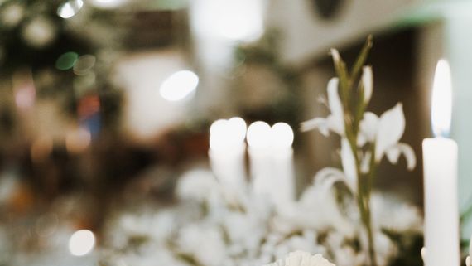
Judging by the image, how wide do you think the candle flame is? The true width of the candle flame is 12 mm.
how long is the thing, the candle flame The longest measurement of the candle flame is around 47 mm.
Work out how far the green leaf @ (361,59) is from the candle flame @ (441,99). The direct distance between the green leaf @ (361,59) and the candle flame @ (441,99) works out to 83 mm.
